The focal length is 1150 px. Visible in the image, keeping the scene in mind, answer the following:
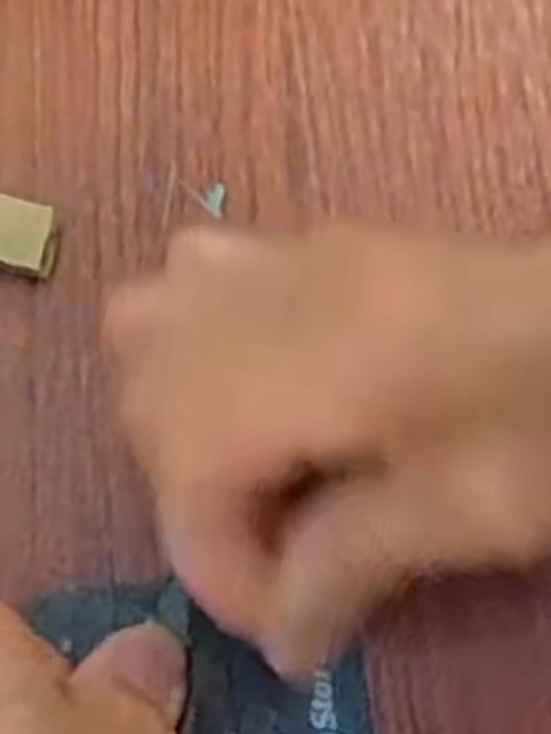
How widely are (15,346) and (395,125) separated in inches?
4.34

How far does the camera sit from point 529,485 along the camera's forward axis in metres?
0.195

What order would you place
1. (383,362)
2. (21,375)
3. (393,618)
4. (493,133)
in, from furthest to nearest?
(493,133)
(21,375)
(393,618)
(383,362)

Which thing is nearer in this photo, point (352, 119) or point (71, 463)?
point (71, 463)

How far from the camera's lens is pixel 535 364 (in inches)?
7.50

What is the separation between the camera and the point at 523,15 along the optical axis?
30.8 cm

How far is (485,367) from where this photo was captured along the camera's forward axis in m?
0.189

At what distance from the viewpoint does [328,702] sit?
230 mm

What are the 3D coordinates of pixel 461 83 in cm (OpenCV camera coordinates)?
(4.8, -7.3, 30.1)

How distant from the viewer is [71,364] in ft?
0.867

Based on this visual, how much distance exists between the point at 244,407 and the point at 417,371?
2.9 centimetres

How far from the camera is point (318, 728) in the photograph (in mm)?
228

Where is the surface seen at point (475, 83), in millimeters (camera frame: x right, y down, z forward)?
(51, -72, 301)

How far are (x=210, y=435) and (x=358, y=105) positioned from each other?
0.431 feet

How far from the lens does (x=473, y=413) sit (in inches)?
7.46

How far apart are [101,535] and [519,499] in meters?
0.096

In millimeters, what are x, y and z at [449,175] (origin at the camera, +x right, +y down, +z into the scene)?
(43, -47, 288)

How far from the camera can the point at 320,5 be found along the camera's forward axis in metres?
0.311

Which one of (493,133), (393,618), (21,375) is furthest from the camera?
(493,133)

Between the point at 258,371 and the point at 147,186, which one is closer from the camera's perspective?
the point at 258,371

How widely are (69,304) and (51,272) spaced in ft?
0.035

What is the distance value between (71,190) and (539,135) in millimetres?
117

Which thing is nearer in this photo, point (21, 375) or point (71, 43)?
point (21, 375)
